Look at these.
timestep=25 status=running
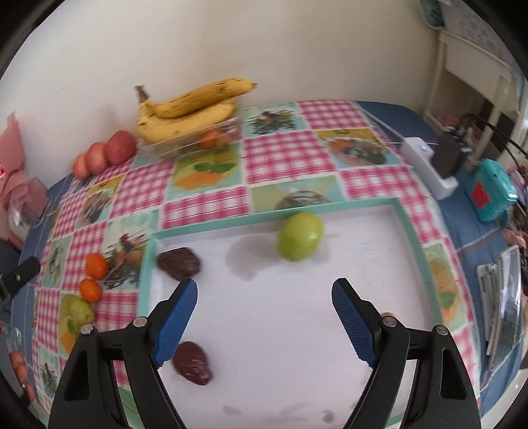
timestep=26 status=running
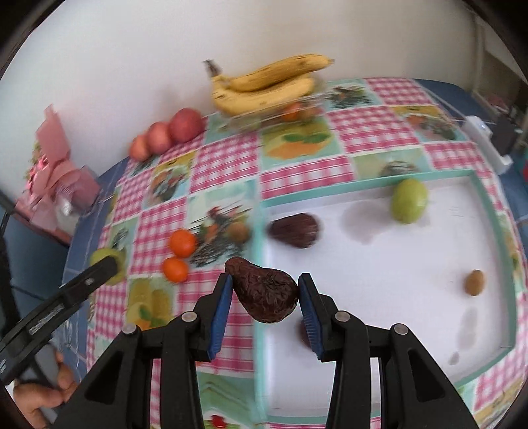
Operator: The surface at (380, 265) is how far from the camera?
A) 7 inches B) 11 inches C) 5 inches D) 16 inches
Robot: A) 7 inches
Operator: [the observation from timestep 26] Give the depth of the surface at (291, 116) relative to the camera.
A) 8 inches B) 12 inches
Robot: B) 12 inches
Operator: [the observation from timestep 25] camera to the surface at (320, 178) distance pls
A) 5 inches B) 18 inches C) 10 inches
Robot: C) 10 inches
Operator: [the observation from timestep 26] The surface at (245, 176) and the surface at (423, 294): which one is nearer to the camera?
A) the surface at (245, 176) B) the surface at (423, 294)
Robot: B) the surface at (423, 294)
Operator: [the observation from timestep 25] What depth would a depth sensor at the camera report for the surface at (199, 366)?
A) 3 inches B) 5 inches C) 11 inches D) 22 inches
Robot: B) 5 inches
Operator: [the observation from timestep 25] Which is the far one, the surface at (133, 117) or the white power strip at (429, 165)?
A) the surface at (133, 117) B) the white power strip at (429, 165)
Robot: A) the surface at (133, 117)
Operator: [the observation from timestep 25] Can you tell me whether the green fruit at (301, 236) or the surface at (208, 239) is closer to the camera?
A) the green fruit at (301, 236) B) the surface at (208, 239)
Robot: A) the green fruit at (301, 236)
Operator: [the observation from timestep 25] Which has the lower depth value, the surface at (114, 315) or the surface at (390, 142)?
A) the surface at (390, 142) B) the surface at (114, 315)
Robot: B) the surface at (114, 315)
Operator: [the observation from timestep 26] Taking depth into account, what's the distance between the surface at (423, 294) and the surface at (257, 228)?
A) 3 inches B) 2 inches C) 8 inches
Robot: C) 8 inches
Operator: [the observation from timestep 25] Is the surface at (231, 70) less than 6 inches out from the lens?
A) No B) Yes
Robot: A) No
